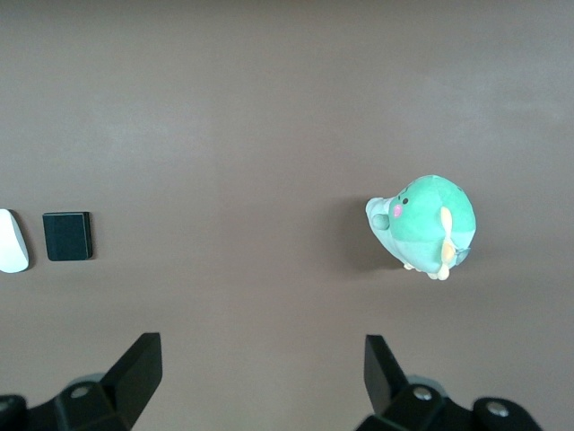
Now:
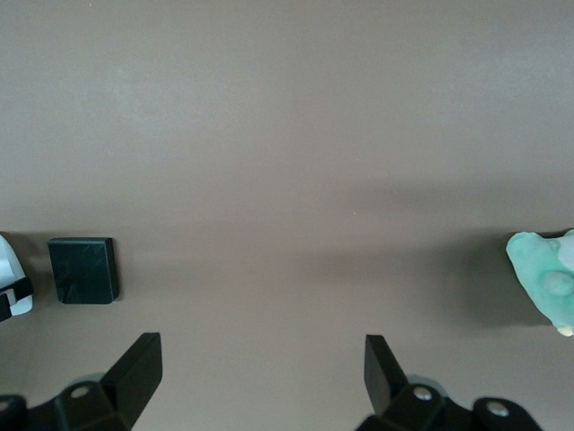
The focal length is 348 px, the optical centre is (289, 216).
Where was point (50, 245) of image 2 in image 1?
[44, 217]
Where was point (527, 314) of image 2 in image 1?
[387, 261]
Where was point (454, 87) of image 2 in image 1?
[317, 100]
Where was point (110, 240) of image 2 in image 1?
[87, 213]
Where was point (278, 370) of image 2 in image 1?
[211, 311]
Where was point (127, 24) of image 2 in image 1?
[101, 66]
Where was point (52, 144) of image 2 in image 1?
[49, 146]
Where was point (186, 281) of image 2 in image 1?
[141, 243]
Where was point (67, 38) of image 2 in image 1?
[62, 76]
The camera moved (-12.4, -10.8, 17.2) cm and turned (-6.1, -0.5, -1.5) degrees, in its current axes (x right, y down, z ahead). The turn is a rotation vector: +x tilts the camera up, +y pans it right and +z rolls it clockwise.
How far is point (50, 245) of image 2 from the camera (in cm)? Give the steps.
In image 1: (44, 217)
Lens distortion: small
Corrected for the turn = (44, 217) rotated by (6.1, 0.5, 1.5) degrees = (48, 174)
Disparity in y = 174 - 245 = -71 px
Pixels from centre = 174 - 216 = -42 px
Depth = (focal length * move down - pixels from centre * move ahead) / disparity = (348 * (-10.8) - (-42) * 17.2) / (-71) = (-3758.4 - (-722.4)) / (-71) = -3036 / (-71) = 42.8 cm
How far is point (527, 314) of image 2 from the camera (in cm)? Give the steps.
In image 1: (387, 261)
Lens distortion: small
Corrected for the turn = (387, 261) rotated by (6.1, 0.5, 1.5) degrees = (389, 226)
Disparity in x = 389 - 527 = -138 px
Pixels from centre = 389 - 289 = 100 px
Depth = (focal length * move right - pixels from centre * move ahead) / disparity = (348 * (-12.4) - 100 * 17.2) / (-138) = (-4315.2 - 1720) / (-138) = -6035.2 / (-138) = 43.7 cm
